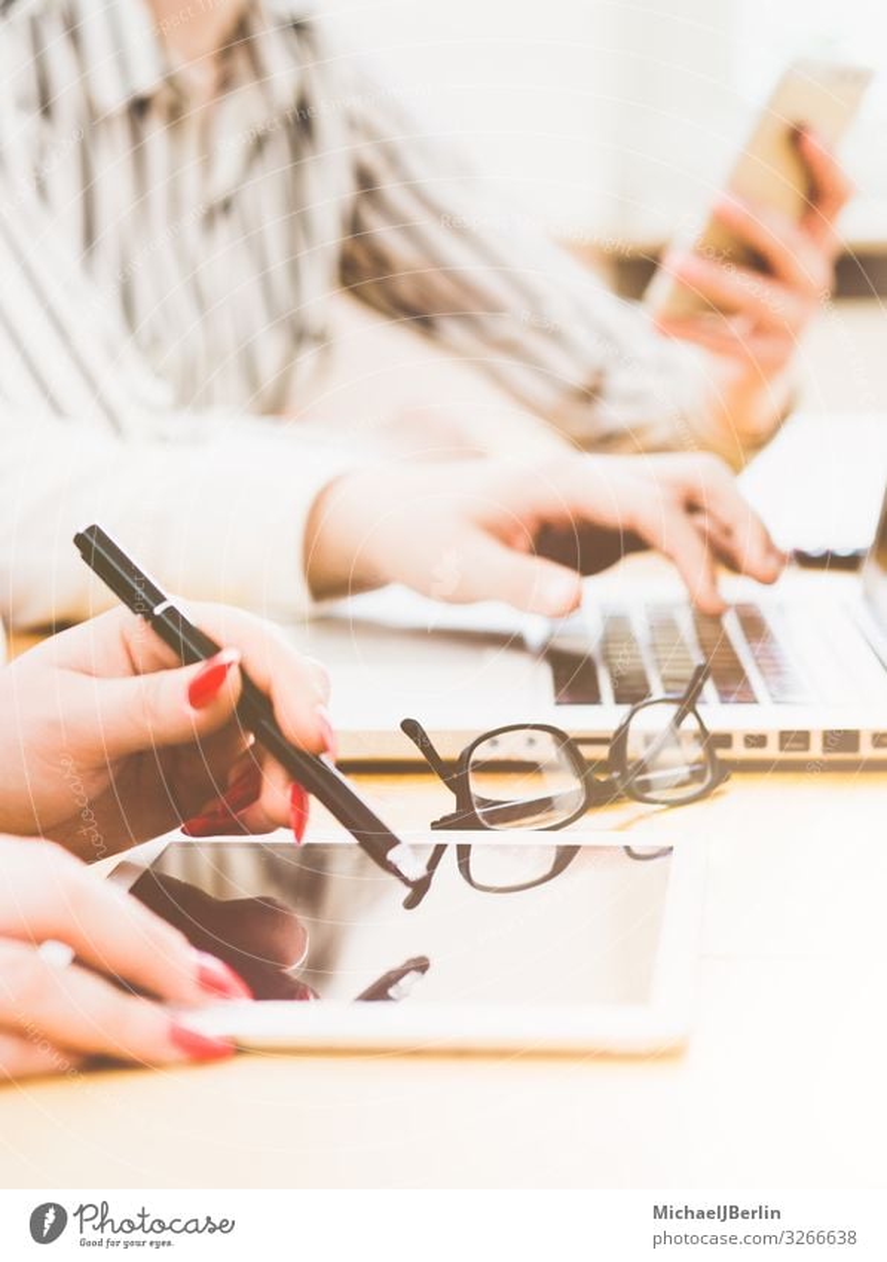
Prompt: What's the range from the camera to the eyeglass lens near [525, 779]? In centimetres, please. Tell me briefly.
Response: I'd say 74 centimeters.

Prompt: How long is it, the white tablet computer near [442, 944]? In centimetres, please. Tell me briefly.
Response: Maybe 23 centimeters.

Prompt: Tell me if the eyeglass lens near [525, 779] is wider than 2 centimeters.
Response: yep

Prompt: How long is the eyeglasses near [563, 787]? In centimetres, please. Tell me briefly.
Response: I make the eyeglasses near [563, 787] about 15 centimeters.

